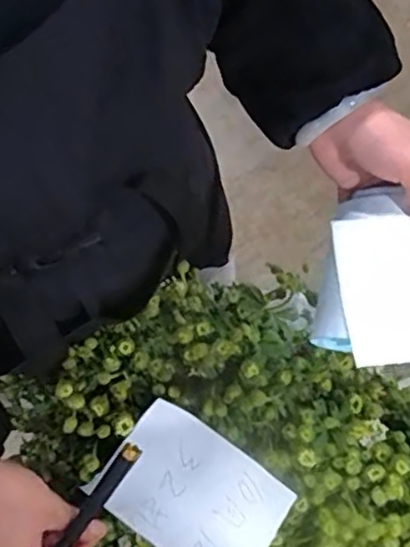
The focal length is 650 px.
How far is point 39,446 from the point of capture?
22.37 inches

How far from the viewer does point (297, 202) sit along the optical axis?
143.9 centimetres

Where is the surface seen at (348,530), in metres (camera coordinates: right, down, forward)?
(0.119, 0.213, 0.538)

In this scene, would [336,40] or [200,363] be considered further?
[200,363]

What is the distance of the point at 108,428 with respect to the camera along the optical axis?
53.9 centimetres

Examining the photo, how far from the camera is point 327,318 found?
47.4cm

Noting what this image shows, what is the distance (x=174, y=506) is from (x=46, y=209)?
29.8cm

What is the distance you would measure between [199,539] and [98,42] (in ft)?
1.302

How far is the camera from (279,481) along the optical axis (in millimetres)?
542

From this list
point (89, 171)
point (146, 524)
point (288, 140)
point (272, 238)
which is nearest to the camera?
point (89, 171)

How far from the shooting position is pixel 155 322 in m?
0.586

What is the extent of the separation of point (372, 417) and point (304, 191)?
93.0cm

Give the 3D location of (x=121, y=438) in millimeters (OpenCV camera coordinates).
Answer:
(-70, 138, 541)

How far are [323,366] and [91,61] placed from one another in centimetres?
37.1

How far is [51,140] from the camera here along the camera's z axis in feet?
0.920

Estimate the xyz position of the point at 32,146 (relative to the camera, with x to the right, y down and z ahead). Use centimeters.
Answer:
(-7.2, -5.3, 27.5)

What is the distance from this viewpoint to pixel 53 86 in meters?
0.264

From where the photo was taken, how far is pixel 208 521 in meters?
0.520

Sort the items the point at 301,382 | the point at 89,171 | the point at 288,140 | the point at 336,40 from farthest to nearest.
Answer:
the point at 301,382 > the point at 288,140 > the point at 336,40 > the point at 89,171

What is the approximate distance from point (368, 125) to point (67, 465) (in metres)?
0.362

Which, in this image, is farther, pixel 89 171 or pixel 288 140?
pixel 288 140

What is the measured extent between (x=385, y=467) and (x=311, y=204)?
945 mm

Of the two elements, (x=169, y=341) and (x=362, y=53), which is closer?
(x=362, y=53)
